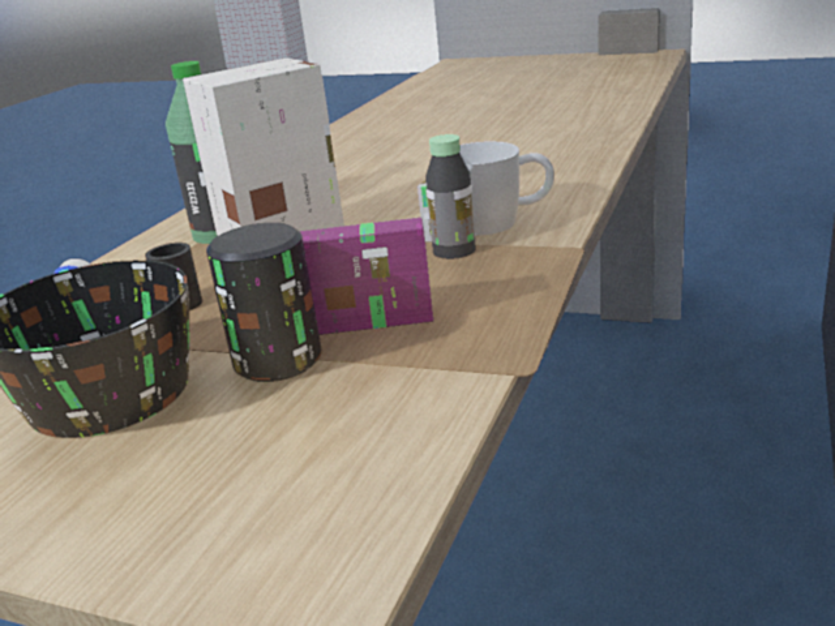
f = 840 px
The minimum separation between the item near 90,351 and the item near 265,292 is 0.020 m.
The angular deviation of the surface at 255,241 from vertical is 90 degrees.
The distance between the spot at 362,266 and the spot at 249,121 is 0.236 m.
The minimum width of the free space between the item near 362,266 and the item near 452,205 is 0.113 m.
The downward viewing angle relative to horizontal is 26 degrees.
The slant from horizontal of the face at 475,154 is 89 degrees.
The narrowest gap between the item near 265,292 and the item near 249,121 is 0.185 m.
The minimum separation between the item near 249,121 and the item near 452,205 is 0.117 m.
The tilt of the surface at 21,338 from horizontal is 79 degrees.
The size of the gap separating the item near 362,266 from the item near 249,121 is 0.156 m.
